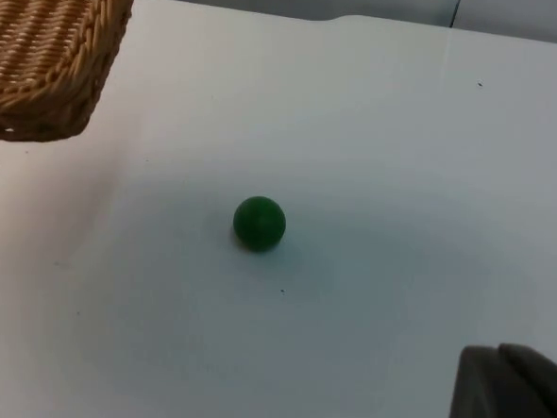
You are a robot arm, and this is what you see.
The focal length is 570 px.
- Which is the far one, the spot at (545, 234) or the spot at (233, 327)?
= spot at (545, 234)
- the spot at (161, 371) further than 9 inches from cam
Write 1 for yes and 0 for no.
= 1
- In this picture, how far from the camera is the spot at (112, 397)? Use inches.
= 15.7
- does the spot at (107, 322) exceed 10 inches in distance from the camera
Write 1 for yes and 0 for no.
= 1
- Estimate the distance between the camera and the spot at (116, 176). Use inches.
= 21.5
